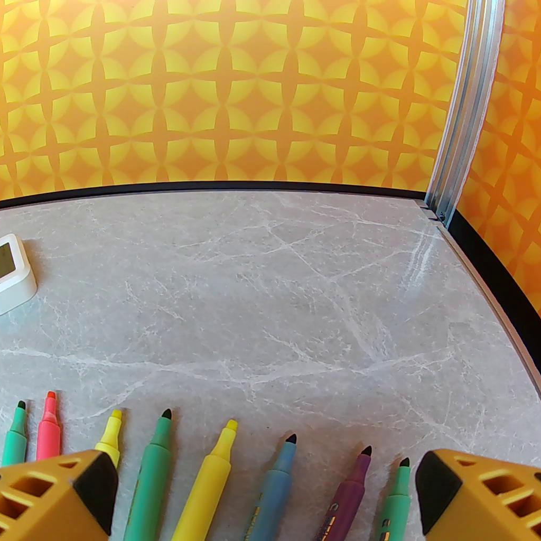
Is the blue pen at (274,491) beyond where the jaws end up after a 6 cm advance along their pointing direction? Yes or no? No
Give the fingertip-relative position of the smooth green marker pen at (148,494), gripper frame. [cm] Left by 5.8 cm, down by 7.5 cm, forward by 2.9 cm
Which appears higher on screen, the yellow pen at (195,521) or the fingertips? The fingertips
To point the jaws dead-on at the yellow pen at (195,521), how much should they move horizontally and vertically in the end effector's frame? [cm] Left by 3.3 cm, down by 7.9 cm
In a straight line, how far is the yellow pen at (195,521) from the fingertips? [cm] 8.7 cm
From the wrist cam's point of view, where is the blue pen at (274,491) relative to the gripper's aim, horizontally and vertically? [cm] Right by 0.6 cm, down by 7.7 cm
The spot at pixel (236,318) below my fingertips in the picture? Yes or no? No
